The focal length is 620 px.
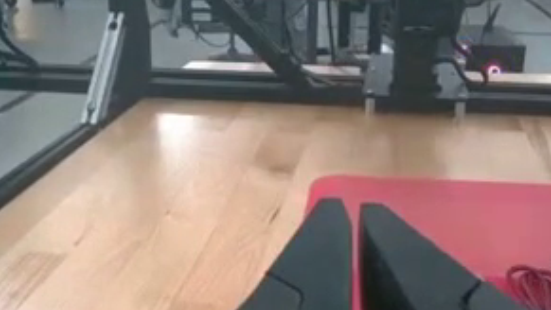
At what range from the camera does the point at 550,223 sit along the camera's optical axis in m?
0.398

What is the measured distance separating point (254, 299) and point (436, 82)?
27.50 inches

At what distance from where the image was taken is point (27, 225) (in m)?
0.499

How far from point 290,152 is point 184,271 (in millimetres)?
227

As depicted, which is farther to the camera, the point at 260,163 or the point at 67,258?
the point at 260,163

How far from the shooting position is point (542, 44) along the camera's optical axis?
12.065ft

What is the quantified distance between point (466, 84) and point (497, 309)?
28.62 inches

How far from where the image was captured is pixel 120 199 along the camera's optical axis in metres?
0.537

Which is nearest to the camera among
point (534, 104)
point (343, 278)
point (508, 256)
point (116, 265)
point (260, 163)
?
point (343, 278)

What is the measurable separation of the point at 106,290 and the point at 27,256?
3.22 inches

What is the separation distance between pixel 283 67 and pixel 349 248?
0.688 meters

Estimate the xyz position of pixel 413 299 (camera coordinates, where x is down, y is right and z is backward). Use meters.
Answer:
(0.017, 0.016, -0.072)

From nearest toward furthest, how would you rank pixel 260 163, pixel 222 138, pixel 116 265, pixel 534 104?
1. pixel 116 265
2. pixel 260 163
3. pixel 222 138
4. pixel 534 104

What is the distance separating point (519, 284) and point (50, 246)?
0.334m

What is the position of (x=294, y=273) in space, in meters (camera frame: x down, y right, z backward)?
(0.014, 0.002, -0.075)

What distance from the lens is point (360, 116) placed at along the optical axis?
2.374ft

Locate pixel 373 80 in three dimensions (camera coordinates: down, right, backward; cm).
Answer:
(-9.4, 12.4, -76.4)

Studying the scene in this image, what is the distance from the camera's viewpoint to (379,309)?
88 mm

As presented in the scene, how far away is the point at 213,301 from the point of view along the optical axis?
0.400 m

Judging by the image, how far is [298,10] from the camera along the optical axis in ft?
7.131

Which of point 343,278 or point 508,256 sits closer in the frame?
point 343,278

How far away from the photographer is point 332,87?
2.482 feet
